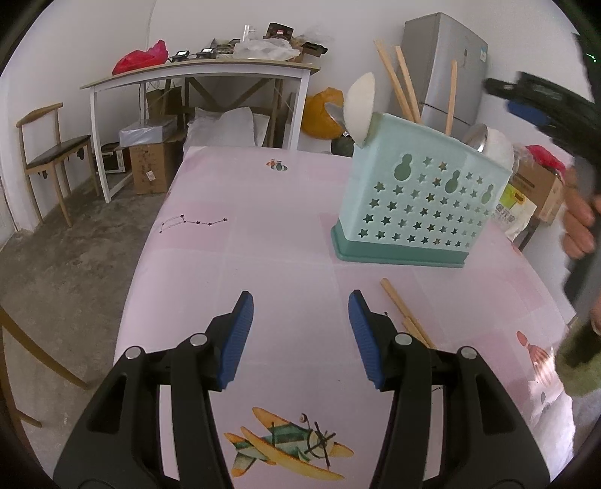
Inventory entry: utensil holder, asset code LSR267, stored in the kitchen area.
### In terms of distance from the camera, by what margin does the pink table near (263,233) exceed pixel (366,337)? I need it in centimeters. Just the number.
15.5

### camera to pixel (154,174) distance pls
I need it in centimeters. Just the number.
107.8

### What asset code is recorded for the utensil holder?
LSR267

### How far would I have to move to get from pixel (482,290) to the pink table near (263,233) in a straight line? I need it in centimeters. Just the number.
28.1

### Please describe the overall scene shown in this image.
The photograph shows an indoor room with a pale pink table in the foreground, bearing a light green perforated basket of utensils and some loose wooden sticks. A cluttered white-legged table, a wooden chair, cardboard boxes and a grey refrigerator are visible behind it. Black gripper parts with blue fingers appear at the bottom, and part of a person's hand is visible at the right.

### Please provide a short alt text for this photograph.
A gripper's two fingers extend over a pink table on which a holder of kitchen utensils stands.

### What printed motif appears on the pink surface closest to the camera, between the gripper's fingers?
A cartoon airplane

